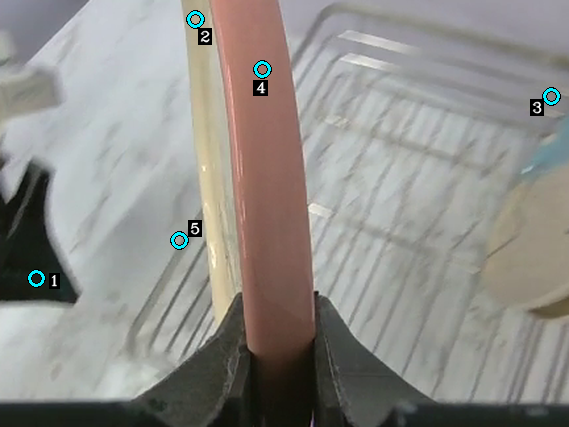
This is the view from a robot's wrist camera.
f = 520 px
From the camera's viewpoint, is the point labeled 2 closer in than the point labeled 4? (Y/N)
N
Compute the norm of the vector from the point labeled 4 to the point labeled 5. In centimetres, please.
48.7 cm
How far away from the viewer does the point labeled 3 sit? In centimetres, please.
50.3 cm
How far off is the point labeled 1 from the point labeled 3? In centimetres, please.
48.9 cm
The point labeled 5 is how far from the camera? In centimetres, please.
56.6 cm
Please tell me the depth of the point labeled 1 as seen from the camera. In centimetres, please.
37.6 cm
